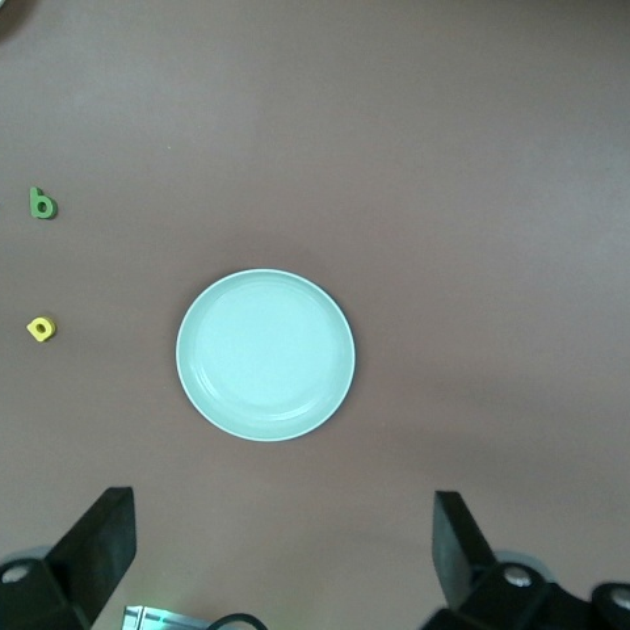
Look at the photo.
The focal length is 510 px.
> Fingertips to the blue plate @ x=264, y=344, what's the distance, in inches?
Approximately 16.6 in.
